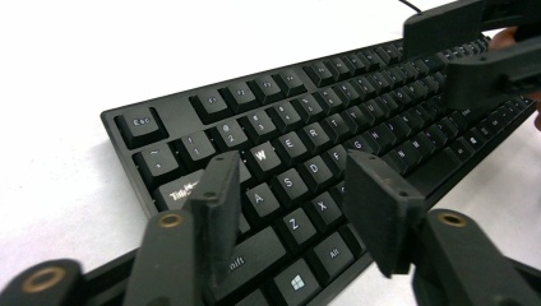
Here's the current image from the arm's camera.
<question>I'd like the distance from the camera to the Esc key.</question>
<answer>approx. 0.130 m</answer>
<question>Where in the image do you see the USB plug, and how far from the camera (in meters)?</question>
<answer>no USB plug visible</answer>
